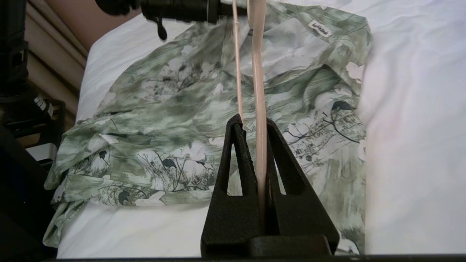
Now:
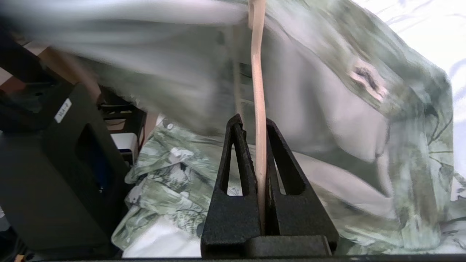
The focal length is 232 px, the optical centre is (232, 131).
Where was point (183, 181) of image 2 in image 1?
[104, 167]
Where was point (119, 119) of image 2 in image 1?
[33, 134]
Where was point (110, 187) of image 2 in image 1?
[32, 196]
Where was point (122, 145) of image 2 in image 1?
[41, 156]
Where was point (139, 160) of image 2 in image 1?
[58, 160]
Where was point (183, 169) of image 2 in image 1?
[103, 157]
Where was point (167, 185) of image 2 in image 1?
[90, 174]
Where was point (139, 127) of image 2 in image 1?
[58, 136]
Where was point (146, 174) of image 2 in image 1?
[67, 170]
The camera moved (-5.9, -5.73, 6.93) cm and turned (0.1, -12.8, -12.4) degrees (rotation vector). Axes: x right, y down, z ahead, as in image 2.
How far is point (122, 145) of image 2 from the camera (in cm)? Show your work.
In image 1: (41, 156)
Lens distortion: small
Without the rotation = (41, 156) rotated by (-0.1, 12.8, 12.4) degrees = (114, 122)
Disparity in y = 122 - 145 = -23 px
Pixels from centre = 122 - 131 = -9 px
Depth = (focal length * move down - pixels from centre * move ahead) / disparity = (232 * (-5.73) - (-9) * 6.93) / (-23) = (-1329.36 - (-62.37)) / (-23) = -1266.99 / (-23) = 55.1 cm
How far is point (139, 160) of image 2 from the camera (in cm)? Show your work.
In image 1: (58, 160)
Lens distortion: small
Without the rotation = (58, 160) rotated by (-0.1, 12.8, 12.4) degrees = (126, 129)
Disparity in y = 129 - 160 = -31 px
Pixels from centre = 129 - 131 = -2 px
Depth = (focal length * move down - pixels from centre * move ahead) / disparity = (232 * (-5.73) - (-2) * 6.93) / (-31) = (-1329.36 - (-13.86)) / (-31) = -1315.5 / (-31) = 42.4 cm
